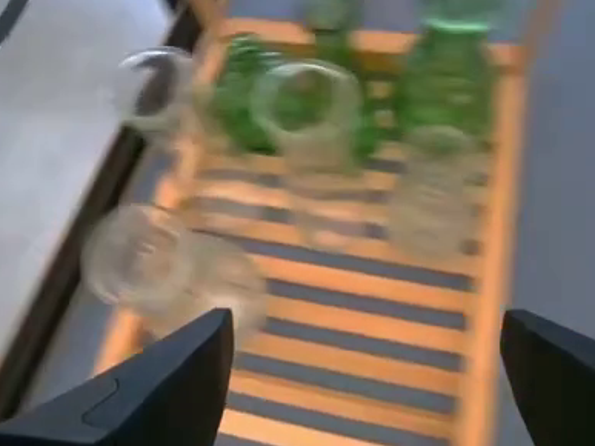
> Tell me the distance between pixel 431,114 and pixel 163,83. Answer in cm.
23.1 centimetres
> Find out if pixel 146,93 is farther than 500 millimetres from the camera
no
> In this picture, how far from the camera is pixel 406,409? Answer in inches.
12.1 inches
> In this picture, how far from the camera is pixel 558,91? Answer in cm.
37.8 centimetres
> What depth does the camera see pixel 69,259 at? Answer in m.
0.378 metres
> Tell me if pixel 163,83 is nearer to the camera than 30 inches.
yes
